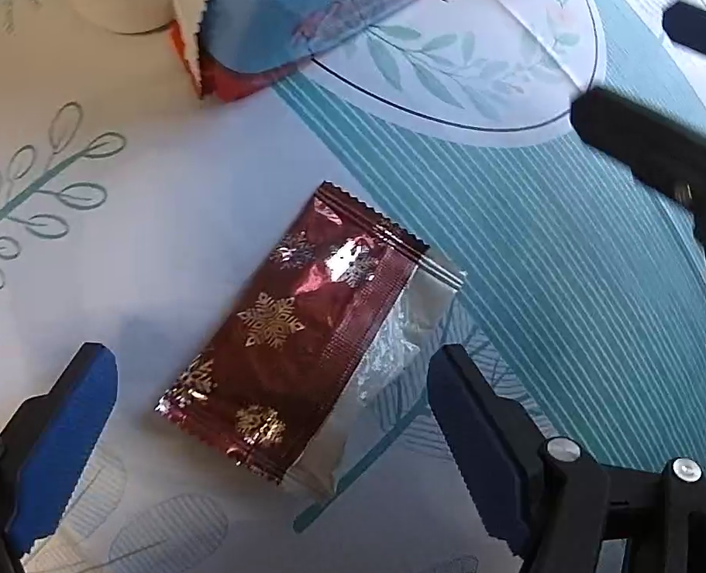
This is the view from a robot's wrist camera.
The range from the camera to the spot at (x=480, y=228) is 159 mm.
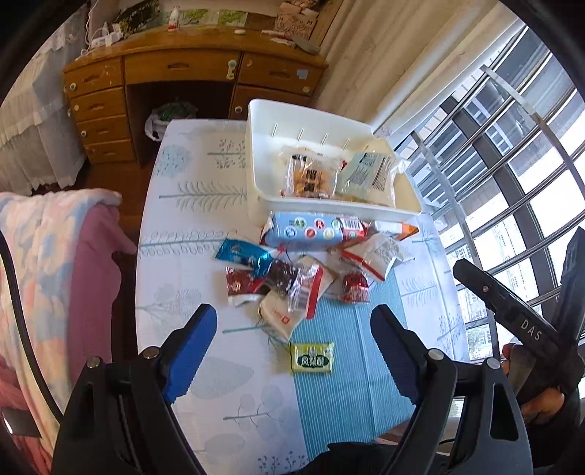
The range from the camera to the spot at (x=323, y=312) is 320 mm.
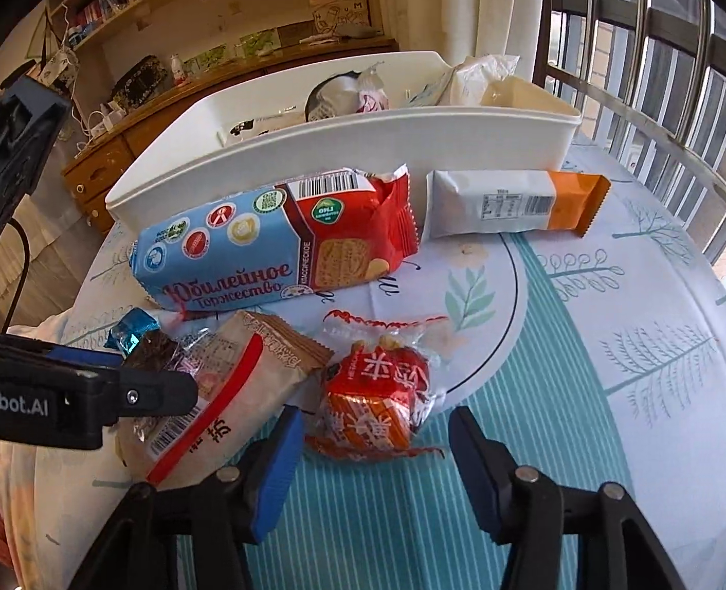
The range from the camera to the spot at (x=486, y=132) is 145 mm.
